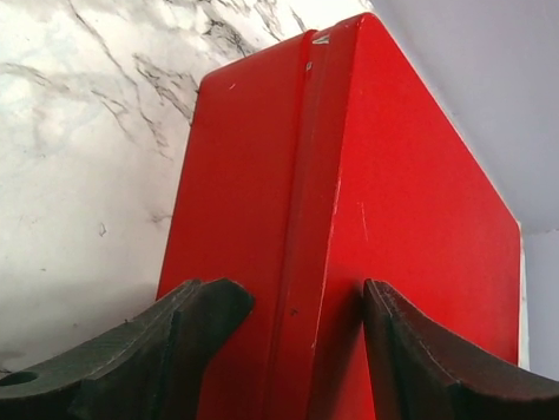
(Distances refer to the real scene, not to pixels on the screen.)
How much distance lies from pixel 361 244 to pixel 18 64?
0.12m

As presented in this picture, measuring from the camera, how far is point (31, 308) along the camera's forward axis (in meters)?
0.14

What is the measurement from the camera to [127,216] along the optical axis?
0.17 meters

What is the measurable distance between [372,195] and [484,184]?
148 mm

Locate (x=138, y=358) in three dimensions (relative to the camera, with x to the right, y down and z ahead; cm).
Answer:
(-2.6, 2.8, 8.6)

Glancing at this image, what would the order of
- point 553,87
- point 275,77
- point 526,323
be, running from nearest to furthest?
point 275,77 < point 553,87 < point 526,323

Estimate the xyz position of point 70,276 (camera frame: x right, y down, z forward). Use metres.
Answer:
(-0.065, 0.021, 0.146)

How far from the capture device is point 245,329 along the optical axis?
0.14 meters

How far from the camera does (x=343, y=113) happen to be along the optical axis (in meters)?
0.14

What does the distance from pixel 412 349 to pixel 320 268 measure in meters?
0.05

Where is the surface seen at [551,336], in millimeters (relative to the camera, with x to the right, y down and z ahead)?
(423, 197, 681)

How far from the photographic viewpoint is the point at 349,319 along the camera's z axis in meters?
0.14

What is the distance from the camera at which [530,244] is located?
76.2 centimetres

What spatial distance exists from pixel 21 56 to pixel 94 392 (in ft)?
0.38

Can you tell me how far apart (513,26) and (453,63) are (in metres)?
0.06

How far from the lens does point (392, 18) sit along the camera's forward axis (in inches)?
15.03

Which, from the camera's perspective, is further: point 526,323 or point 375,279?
point 526,323

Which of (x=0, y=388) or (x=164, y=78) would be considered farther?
(x=164, y=78)

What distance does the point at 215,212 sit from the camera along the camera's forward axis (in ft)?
0.54

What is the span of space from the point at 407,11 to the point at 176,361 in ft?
1.16

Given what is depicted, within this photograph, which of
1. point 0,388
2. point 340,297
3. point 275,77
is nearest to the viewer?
point 0,388

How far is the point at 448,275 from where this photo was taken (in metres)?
0.21

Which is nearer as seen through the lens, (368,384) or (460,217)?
(368,384)
